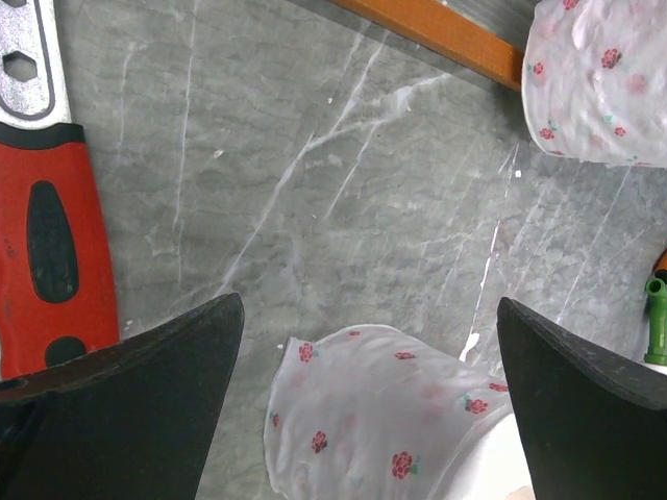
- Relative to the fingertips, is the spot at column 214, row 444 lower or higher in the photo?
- lower
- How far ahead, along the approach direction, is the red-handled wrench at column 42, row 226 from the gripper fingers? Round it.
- 2 cm
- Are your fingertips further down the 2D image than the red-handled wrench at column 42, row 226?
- yes
